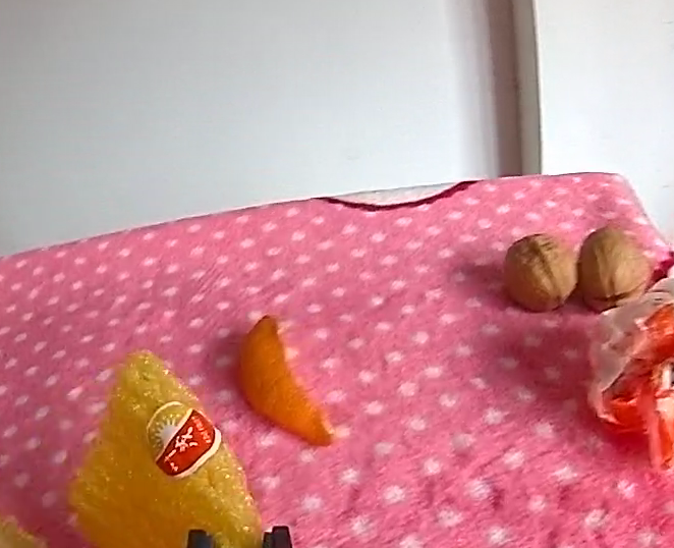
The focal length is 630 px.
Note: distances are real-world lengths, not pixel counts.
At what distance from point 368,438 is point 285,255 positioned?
0.139 metres

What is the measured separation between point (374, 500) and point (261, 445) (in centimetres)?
4.9

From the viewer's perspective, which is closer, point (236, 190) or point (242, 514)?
point (242, 514)

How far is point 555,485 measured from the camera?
0.606ft

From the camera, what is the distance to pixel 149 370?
0.471 feet

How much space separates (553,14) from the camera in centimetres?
80.6

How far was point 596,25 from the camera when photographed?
2.666ft

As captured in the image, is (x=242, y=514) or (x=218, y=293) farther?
(x=218, y=293)

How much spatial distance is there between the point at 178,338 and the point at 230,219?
0.098 meters

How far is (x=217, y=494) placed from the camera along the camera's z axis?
0.118m

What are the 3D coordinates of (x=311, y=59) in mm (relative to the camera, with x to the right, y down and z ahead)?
(-31, -333, 934)

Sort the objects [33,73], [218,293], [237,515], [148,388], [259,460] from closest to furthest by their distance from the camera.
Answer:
[237,515] → [148,388] → [259,460] → [218,293] → [33,73]

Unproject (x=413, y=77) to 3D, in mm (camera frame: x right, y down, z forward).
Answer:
(127, -312, 958)

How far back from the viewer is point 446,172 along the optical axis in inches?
41.01

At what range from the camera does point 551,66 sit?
84.3 cm

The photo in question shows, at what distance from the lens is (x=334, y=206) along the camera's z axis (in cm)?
35.6

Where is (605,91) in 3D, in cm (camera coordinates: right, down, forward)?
(40.6, -28.6, 86.1)

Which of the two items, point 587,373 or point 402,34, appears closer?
point 587,373

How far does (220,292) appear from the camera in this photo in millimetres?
309

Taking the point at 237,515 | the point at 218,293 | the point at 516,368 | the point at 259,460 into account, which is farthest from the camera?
the point at 218,293

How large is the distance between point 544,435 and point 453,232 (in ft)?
0.476

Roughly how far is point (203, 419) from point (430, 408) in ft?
0.369

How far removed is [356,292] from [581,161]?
748mm
